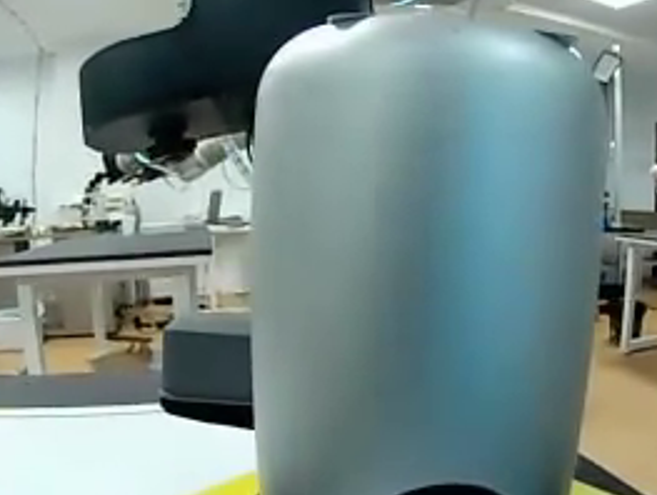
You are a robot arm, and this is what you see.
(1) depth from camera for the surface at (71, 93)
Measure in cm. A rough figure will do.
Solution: 461 centimeters
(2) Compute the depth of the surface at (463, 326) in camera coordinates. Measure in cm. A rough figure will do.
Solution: 7 centimeters
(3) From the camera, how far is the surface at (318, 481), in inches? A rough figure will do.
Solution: 3 inches
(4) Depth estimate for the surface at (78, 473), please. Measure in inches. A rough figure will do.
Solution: 12 inches
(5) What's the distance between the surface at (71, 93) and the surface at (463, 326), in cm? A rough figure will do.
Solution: 544 centimeters
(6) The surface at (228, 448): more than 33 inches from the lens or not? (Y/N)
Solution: N
